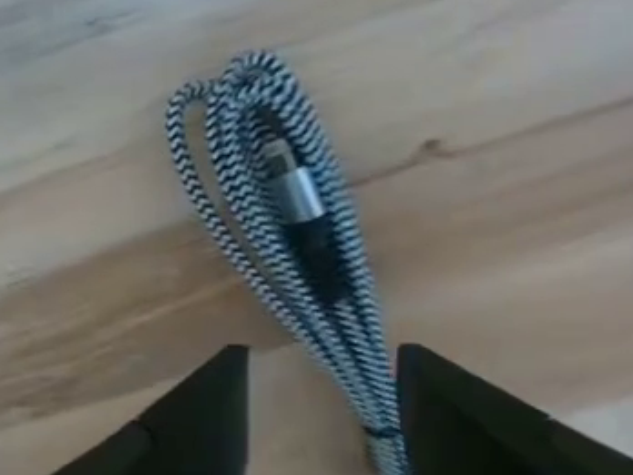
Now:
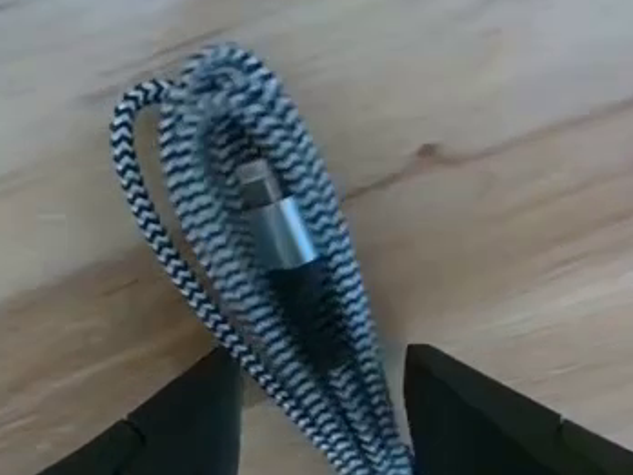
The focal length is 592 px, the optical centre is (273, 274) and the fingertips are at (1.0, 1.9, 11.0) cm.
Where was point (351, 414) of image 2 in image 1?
[354, 338]
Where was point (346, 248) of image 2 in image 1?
[348, 207]
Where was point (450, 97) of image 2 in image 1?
[449, 104]
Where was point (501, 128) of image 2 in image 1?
[496, 126]
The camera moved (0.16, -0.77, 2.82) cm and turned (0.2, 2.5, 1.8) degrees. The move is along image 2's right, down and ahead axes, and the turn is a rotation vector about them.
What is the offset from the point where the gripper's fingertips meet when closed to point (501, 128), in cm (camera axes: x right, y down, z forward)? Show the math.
Same point in image 1: (496, 126)
Lens distortion: small
With the camera's turn undone = (496, 126) rotated by (-0.2, -2.5, -1.8) degrees = (462, 124)
Shift in x = 462 - 501 = -39 px
Pixels from centre = 462 - 273 = 189 px
Depth = (focal length × move right - pixels from centre × move ahead) / shift = (592 × 0.16 - 189 × 2.82) / (-39) = (94.72 - 532.98) / (-39) = -438.26 / (-39) = 11.2 cm
Right of the camera = (x - centre x) × depth / focal length = (501 - 273) × 11.2 / 592 = 4.3 cm
Down from the camera = (y - centre y) × depth / focal length = (128 - 274) × 11.2 / 592 = -2.8 cm
Offset = (right, down, depth) - fingertips = (4.3, -2.8, 11.2) - (1.0, 1.9, 11.0) = (3.3, -4.7, 0.2) cm
Between the fingers? no
